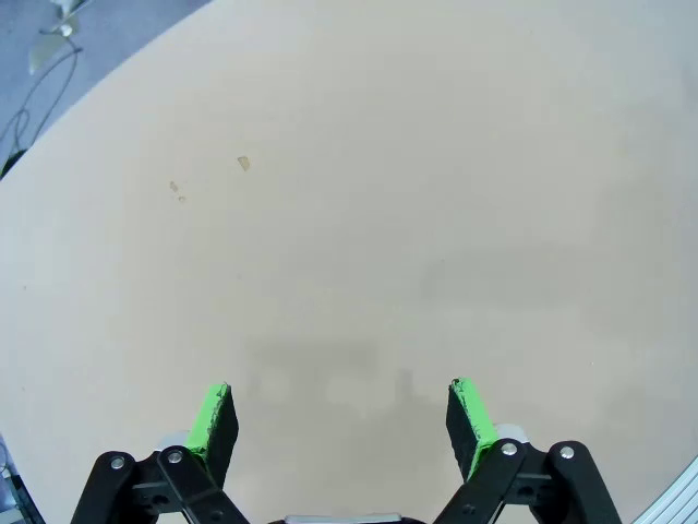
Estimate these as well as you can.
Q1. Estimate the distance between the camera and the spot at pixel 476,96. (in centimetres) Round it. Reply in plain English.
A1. About 26 cm from the camera.

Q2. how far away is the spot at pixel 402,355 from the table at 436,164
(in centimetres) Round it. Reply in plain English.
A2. That's roughly 13 cm.

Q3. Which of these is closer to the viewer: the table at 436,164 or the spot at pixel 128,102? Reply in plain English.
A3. It looks like the table at 436,164 is nearer.

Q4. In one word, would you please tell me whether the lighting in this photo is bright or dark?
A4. Bright

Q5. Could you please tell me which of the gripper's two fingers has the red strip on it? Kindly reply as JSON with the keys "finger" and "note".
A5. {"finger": null, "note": "Neither finger has a red strip; both have bright green on them."}

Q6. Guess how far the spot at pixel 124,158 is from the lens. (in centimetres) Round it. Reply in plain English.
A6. 29 cm from the camera.

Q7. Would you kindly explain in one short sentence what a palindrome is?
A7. A palindrome is a word or phrase that reads the same forwards and backwards, such as "level".

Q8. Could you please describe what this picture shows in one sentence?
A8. A black two-fingered gripper with bright green on its fingers is held open over a bare, pale tabletop with a curved edge, with some cable visible beyond it in the top left corner.

